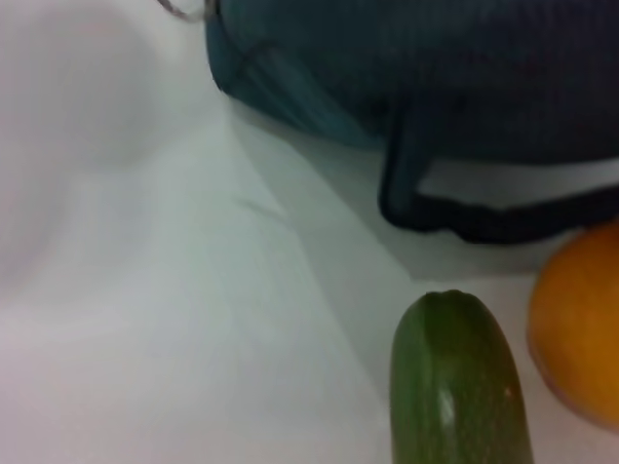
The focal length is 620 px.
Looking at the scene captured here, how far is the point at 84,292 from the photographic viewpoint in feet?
0.940

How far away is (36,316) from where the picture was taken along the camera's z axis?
28.4 cm

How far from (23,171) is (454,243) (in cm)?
21.2

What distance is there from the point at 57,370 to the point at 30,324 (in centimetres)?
2.6

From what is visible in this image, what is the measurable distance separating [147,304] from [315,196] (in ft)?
0.304

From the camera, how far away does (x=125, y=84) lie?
0.335 meters

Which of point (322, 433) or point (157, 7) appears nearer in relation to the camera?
point (322, 433)

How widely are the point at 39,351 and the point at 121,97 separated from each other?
0.137m

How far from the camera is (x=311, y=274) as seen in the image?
11.14 inches

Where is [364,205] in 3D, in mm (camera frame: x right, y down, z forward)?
(26, -12, 295)

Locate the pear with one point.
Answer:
(588, 321)

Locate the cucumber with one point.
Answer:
[455, 393]

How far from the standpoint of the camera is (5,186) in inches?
12.09

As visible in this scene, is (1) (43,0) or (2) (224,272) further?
(1) (43,0)

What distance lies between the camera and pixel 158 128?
322 millimetres

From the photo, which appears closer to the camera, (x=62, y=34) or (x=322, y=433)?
(x=322, y=433)

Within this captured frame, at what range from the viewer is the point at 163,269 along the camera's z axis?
28.7 cm

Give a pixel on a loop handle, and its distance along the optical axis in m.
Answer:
(475, 218), 0.256 m

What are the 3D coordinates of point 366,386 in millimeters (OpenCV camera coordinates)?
(24, 65, 262)

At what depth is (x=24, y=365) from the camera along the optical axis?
0.903ft
